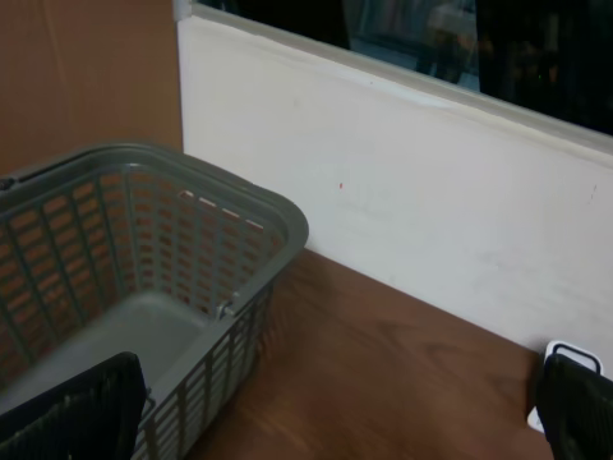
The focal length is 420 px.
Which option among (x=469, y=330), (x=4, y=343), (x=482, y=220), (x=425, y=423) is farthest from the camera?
(x=469, y=330)

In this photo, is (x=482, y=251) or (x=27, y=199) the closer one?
(x=27, y=199)

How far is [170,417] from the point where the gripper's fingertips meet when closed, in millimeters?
306

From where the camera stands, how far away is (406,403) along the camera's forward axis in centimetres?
60.2

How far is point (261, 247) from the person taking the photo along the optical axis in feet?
1.65

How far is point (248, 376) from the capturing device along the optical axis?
23.78 inches

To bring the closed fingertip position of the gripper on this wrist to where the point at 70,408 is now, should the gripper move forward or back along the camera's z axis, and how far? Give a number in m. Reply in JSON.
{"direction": "back", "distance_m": 0.019}

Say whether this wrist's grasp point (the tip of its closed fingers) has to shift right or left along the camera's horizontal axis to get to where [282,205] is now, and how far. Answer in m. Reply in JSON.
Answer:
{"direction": "left", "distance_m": 0.032}

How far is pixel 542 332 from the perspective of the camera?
2.234ft

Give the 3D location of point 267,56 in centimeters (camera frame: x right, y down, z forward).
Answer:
(-6.0, -27.2, 65.6)

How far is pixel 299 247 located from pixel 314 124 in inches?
12.79

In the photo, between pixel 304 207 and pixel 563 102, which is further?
pixel 304 207

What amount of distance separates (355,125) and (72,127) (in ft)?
1.32

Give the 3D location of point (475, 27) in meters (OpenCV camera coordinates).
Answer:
(0.226, -0.270, 0.535)

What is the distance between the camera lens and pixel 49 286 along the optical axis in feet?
1.70

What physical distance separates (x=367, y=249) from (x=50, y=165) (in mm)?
504

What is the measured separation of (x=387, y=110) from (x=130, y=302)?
48.7cm

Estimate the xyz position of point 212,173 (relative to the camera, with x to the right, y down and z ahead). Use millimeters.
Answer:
(-111, -68, 507)

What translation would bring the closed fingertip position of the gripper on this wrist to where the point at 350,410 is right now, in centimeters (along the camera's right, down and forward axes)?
(5.7, 22.3, 48.9)

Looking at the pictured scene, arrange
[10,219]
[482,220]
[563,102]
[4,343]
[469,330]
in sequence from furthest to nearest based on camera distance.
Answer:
[469,330]
[482,220]
[563,102]
[4,343]
[10,219]

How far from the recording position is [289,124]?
703 millimetres

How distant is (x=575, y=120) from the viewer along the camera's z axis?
0.54m

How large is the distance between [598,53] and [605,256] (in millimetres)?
280

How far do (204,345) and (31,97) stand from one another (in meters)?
0.41

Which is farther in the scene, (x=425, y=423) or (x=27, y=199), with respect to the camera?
(x=425, y=423)

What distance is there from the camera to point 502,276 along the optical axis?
0.66m

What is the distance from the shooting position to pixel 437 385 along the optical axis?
631 millimetres
